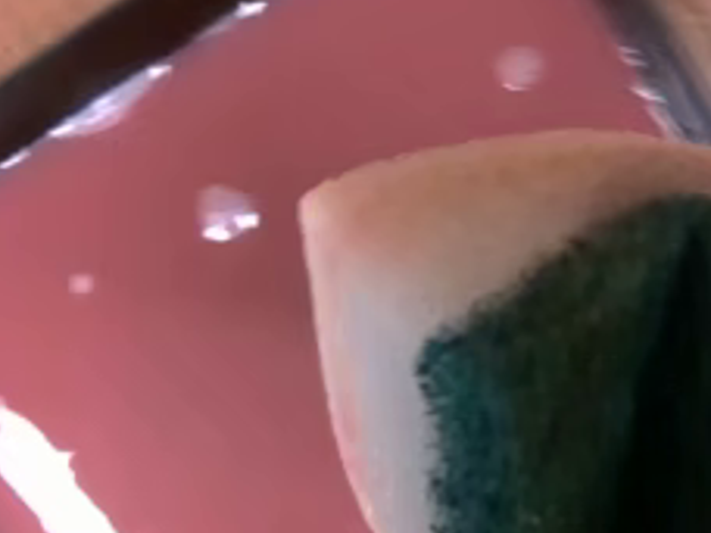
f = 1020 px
Which lies at the greater depth: the surface at 275,275 or the surface at 459,497? Answer in a sentence.
Answer:
That's the surface at 275,275.
